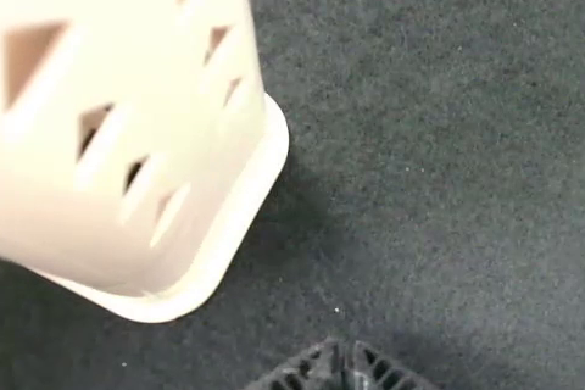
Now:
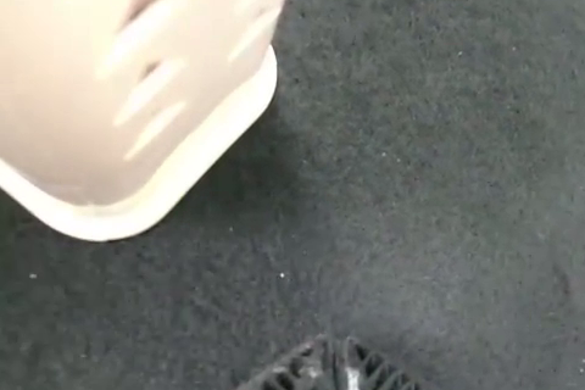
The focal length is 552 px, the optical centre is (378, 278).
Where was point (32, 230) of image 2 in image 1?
[114, 326]
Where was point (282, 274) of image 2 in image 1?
[336, 309]
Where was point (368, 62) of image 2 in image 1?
[370, 88]
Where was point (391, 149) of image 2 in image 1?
[413, 161]
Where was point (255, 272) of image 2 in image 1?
[310, 313]
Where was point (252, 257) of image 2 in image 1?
[305, 300]
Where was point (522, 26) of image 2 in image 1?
out of view
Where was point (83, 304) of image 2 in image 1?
[169, 379]
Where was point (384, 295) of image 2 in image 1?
[440, 304]
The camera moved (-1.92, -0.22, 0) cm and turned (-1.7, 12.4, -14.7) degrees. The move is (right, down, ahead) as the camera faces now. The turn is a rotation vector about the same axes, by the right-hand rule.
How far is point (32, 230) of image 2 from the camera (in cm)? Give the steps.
In image 1: (114, 326)
Lens distortion: small
With the camera's turn undone = (114, 326) rotated by (1.7, -12.4, 14.7) degrees = (-53, 220)
Parallax in x = -53 - 32 = -85 px
Pixels from centre = -53 - 378 = -431 px
Depth = (focal length · move right - pixels from centre · move ahead) / parallax = (552 · (-1.92) - (-431) · 0) / (-85) = (-1059.84 - 0) / (-85) = -1059.84 / (-85) = 12.5 cm
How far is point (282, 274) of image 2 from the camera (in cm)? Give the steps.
In image 1: (336, 309)
Lens distortion: small
With the camera's turn undone = (336, 309) rotated by (1.7, -12.4, 14.7) degrees = (209, 266)
Parallax in x = 209 - 282 = -73 px
Pixels from centre = 209 - 378 = -169 px
Depth = (focal length · move right - pixels from centre · move ahead) / parallax = (552 · (-1.92) - (-169) · 0) / (-73) = (-1059.84 - 0) / (-73) = -1059.84 / (-73) = 14.5 cm
